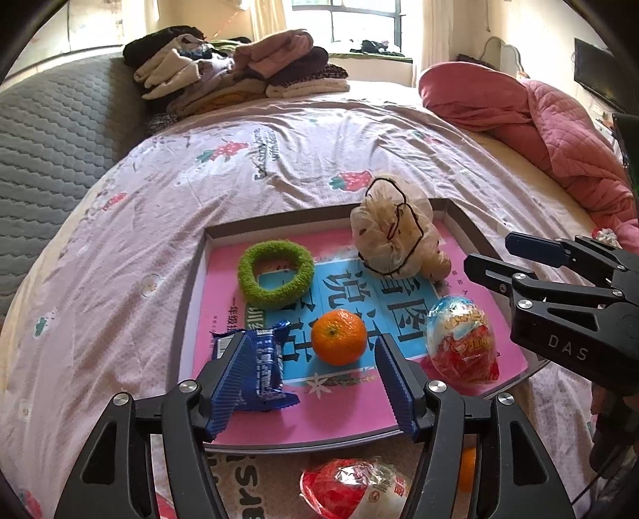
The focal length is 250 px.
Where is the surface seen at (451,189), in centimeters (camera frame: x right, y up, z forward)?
(21.6, 13.3, 33.2)

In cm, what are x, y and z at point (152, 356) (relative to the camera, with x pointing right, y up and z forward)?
(-15.4, -7.8, 18.6)

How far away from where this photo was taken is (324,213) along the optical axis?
0.270 metres

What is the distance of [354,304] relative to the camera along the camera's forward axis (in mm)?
213

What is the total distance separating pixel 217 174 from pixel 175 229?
0.484 feet

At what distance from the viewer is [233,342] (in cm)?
10.3

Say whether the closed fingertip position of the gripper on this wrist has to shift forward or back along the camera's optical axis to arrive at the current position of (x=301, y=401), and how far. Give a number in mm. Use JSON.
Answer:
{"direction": "forward", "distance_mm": 31}

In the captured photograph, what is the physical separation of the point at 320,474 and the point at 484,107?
0.881 metres

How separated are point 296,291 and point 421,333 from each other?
4.43 inches

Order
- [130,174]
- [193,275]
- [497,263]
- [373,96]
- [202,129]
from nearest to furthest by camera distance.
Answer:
[497,263], [193,275], [130,174], [202,129], [373,96]

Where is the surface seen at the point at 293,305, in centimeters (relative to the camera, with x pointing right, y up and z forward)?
(-2.0, -2.8, 21.8)

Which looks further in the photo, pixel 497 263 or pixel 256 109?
pixel 256 109

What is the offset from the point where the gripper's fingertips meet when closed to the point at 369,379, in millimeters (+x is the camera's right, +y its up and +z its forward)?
(40, -44, 38)

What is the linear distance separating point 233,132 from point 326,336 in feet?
1.919

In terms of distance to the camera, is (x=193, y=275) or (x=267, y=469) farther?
(x=193, y=275)

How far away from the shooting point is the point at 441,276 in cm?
20.9

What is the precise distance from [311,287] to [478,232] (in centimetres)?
19.3

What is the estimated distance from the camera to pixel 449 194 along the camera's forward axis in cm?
32.5

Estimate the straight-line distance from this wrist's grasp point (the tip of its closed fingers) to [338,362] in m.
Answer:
0.045

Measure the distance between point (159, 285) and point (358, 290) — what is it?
0.215m

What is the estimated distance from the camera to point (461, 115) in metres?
0.546

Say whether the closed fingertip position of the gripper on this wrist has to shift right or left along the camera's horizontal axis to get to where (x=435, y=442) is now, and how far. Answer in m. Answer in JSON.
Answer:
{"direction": "right", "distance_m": 0.033}

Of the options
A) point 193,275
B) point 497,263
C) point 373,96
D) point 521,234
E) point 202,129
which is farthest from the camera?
point 373,96

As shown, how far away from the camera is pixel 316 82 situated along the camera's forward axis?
84.8 centimetres

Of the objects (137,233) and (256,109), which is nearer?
(137,233)

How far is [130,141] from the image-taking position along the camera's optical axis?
0.721m

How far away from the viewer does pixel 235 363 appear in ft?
0.302
